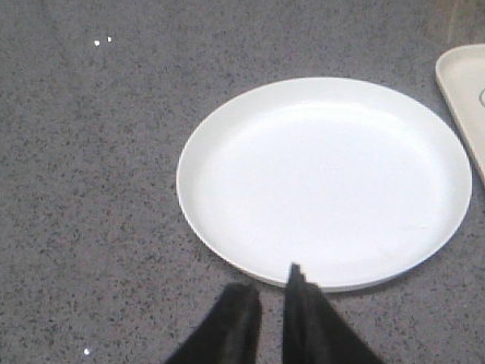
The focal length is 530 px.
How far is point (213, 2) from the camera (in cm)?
54.1
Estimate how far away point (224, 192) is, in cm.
35.7
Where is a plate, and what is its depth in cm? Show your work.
Pixel: (335, 177)
Edge pixels: (179, 165), (468, 201)
Size in the image = √((468 - 179)² + (201 - 165)²) = 291 px
Physical size ≈ 18.3 cm
Depth = focal length × physical size / size in the image = 530 × 18.3 / 291 = 33.3 cm
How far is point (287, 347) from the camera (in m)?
0.114
